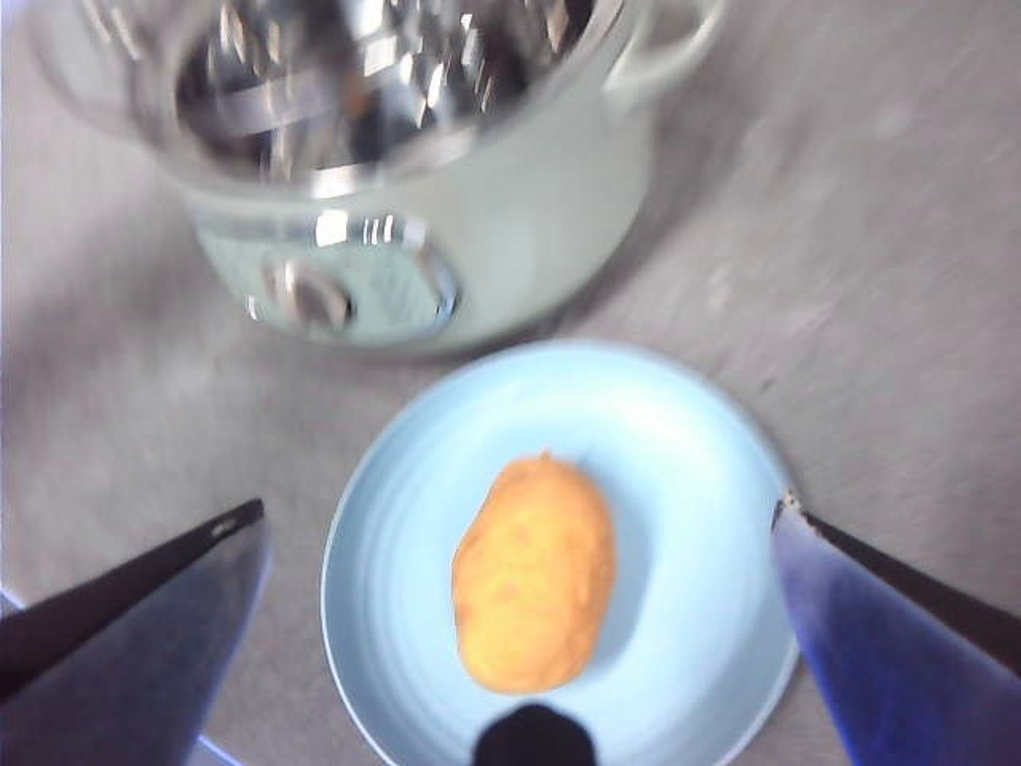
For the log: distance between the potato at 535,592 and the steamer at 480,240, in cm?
I get 14.8 cm.

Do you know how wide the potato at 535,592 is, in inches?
That'd be about 2.6 in.

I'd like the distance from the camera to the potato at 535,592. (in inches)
The potato at 535,592 sits about 10.5 in away.

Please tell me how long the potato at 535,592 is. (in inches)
Roughly 3.6 in.

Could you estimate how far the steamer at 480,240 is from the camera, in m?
Roughly 0.311 m.

